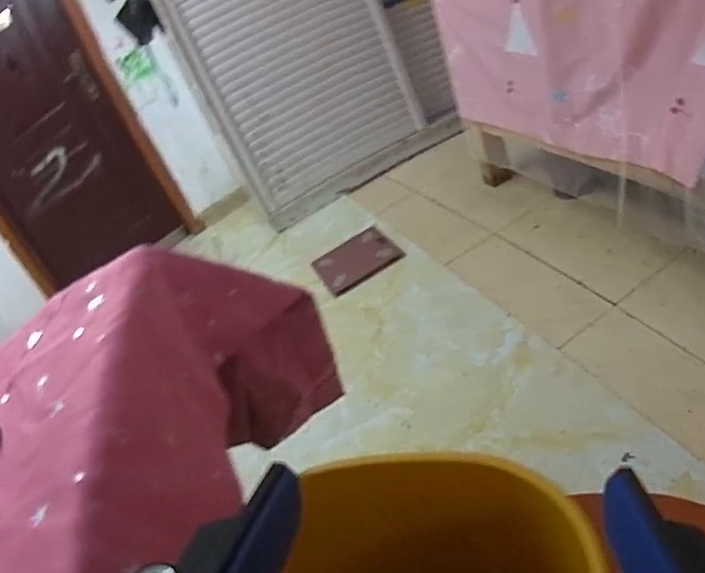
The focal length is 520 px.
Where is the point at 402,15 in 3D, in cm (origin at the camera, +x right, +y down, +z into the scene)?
(16.0, -113.4, 197.6)

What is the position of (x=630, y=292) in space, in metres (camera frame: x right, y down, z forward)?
(0.659, 0.003, 1.127)

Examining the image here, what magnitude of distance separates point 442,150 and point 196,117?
3.904ft

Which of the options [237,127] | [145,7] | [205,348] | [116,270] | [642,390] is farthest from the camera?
[237,127]

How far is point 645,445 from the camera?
823 mm

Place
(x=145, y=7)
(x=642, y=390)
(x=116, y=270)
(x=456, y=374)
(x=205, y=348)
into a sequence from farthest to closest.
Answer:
(x=145, y=7) → (x=456, y=374) → (x=642, y=390) → (x=205, y=348) → (x=116, y=270)

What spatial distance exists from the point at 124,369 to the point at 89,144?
244.0 cm

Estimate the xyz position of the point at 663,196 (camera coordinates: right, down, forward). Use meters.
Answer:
(0.700, -0.227, 1.041)

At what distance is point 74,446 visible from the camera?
0.710ft

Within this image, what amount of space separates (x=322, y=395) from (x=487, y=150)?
1.372m

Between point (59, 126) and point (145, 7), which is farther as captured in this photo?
point (59, 126)

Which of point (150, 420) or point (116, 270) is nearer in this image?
point (150, 420)

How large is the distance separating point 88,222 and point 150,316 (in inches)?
96.49

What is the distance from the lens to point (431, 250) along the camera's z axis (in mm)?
1600

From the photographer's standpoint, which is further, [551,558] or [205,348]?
[205,348]

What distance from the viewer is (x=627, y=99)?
101.9 centimetres

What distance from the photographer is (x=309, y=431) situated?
4.022 feet

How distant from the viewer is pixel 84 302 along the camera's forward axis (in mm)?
343

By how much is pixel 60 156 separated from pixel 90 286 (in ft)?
7.722

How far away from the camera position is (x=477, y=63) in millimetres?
1407

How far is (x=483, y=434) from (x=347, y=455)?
310 millimetres

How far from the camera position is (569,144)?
1239mm

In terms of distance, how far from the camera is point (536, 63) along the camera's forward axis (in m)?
1.205
